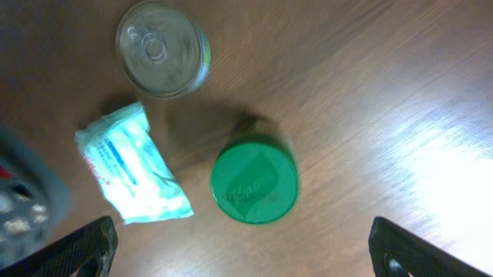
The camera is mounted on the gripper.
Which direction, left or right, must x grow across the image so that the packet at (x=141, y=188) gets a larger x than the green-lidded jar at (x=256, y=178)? left
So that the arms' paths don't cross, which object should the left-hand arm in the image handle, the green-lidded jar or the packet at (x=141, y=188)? the packet
